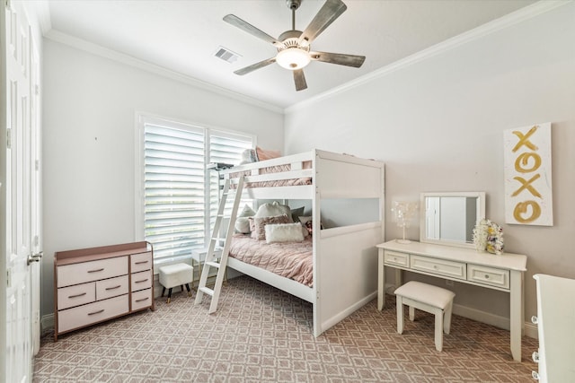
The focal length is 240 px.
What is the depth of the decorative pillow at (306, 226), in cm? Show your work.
Endpoints: (305, 215), (307, 235)
Actual size ≈ 31.8 cm
Size in the image = √((307 − 305)² + (235 − 215)²) = 20 px
Distance from the camera = focal length × actual size ÷ size in the image = 240 × 31.8 ÷ 20 = 381.6 cm
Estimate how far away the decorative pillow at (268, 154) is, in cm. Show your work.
Endpoints: (255, 149), (281, 156)
Actual size ≈ 37.3 cm
Size in the image = √((281 − 255)² + (156 − 149)²) = 27 px
Distance from the camera = focal length × actual size ÷ size in the image = 240 × 37.3 ÷ 27 = 331.6 cm
